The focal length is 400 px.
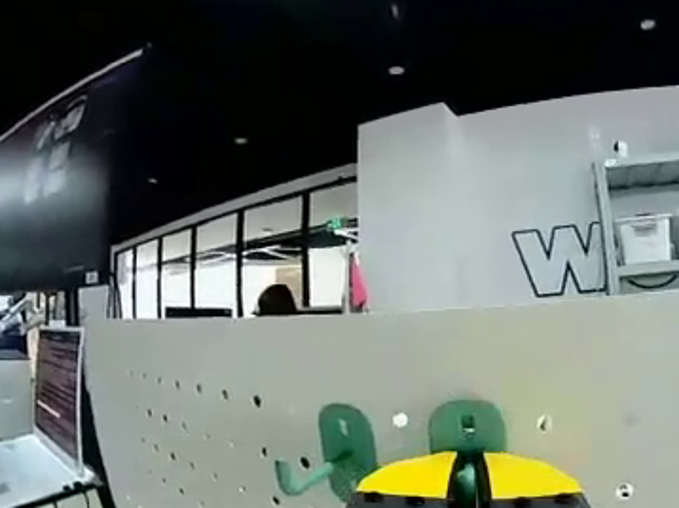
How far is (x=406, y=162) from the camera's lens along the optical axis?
2731 millimetres

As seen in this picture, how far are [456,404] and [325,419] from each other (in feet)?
0.195

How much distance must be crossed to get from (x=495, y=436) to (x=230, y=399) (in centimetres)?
13.4

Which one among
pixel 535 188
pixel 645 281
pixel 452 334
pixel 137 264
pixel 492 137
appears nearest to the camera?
pixel 452 334

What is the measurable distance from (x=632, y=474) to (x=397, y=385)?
0.087m

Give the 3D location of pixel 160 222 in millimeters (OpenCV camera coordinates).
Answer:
(-2536, -428, 5187)

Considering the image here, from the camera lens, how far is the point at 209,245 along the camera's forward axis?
463.7 cm

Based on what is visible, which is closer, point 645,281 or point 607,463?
point 607,463

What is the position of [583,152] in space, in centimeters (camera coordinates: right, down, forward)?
(149.9, -67.1, 213.6)

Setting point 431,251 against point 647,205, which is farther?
point 431,251

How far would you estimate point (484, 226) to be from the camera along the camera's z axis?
2500mm

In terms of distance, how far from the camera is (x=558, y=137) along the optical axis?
7.363ft

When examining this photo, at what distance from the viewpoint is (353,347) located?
149mm

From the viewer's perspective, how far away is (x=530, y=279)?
2310 millimetres

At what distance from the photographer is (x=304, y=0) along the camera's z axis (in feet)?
7.020

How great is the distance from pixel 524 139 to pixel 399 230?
3.457 ft

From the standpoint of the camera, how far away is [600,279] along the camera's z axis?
6.727 feet

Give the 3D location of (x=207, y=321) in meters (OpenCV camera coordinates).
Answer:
(-0.072, 0.034, 0.206)

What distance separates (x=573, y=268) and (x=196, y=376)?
2.465 m

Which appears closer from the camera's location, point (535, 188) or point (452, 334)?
point (452, 334)

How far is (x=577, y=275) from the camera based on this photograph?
84.21 inches

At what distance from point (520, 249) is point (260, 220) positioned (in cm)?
269.7

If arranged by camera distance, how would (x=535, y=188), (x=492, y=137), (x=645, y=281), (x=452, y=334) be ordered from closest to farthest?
(x=452, y=334), (x=645, y=281), (x=535, y=188), (x=492, y=137)
